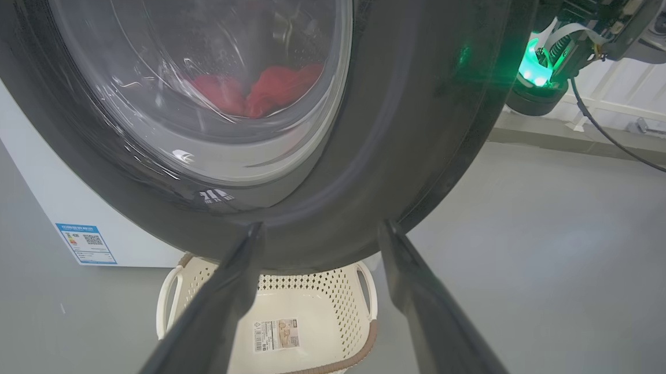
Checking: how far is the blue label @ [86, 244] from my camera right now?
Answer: ~456 mm
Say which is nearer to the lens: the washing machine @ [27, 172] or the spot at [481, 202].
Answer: The washing machine @ [27, 172]
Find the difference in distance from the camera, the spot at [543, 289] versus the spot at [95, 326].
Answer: ~214 mm
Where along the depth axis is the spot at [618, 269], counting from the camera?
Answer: ~738 mm
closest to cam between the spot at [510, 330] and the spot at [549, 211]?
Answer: The spot at [510, 330]
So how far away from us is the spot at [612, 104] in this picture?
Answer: ~1267 mm
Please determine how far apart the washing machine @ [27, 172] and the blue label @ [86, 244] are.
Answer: ~154 mm
